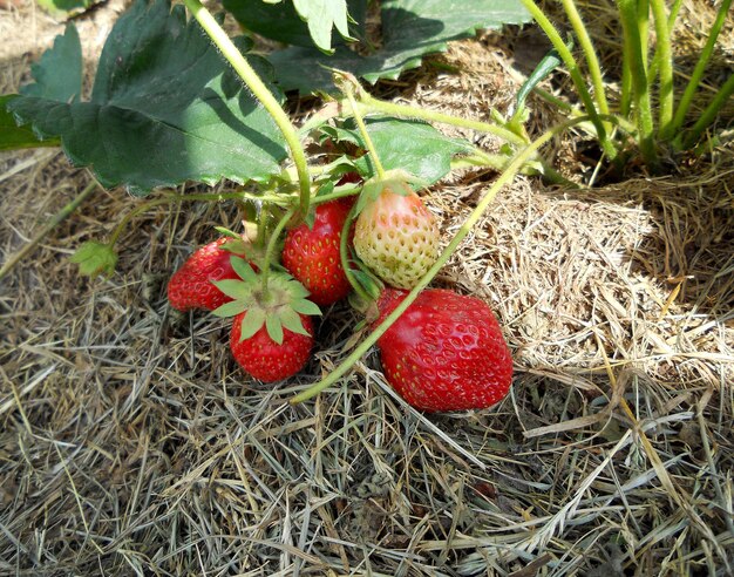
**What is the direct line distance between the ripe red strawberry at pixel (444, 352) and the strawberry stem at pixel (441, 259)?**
about 26 millimetres

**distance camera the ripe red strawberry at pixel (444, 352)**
about 266 millimetres

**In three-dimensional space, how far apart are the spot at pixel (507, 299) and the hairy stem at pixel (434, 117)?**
about 59 millimetres

